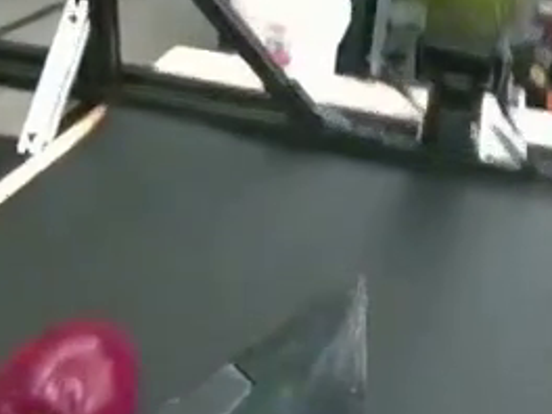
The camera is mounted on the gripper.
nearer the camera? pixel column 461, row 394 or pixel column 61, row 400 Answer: pixel column 61, row 400
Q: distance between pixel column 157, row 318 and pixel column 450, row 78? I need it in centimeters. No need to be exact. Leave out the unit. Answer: 35
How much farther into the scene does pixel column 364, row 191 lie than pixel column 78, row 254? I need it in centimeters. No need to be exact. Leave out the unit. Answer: 9
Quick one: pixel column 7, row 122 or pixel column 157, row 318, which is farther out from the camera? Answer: pixel column 7, row 122
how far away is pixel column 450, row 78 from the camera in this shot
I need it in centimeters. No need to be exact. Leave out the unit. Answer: 63
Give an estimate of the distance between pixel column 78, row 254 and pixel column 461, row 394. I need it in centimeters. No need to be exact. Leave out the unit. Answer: 30
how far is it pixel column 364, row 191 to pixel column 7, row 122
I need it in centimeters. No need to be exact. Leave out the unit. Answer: 232
